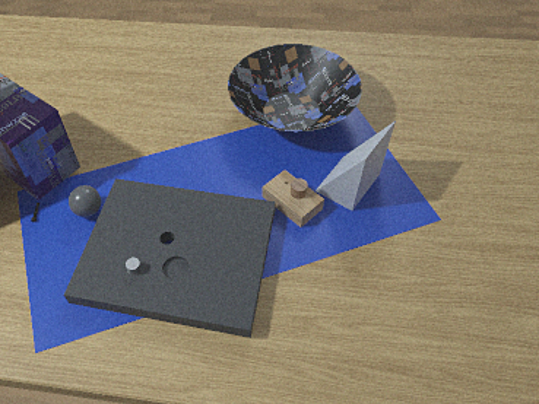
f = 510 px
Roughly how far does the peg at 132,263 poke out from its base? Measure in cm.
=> 1.3
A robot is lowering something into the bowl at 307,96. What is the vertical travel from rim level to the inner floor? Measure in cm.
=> 4.9
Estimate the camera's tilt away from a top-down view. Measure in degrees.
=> 37
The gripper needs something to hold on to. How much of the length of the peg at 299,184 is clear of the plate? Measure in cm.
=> 1.6
